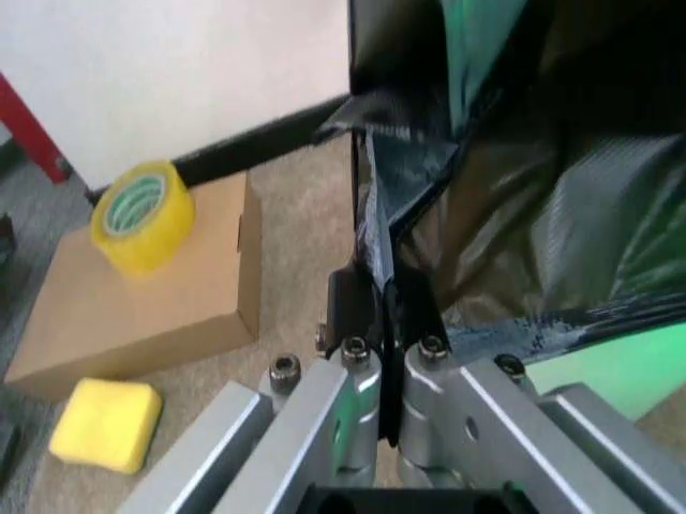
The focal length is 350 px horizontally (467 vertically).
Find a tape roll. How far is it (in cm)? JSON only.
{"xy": [139, 230], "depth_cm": 41.8}
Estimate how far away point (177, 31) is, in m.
0.460
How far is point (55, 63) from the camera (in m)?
0.461
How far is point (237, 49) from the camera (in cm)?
48.4
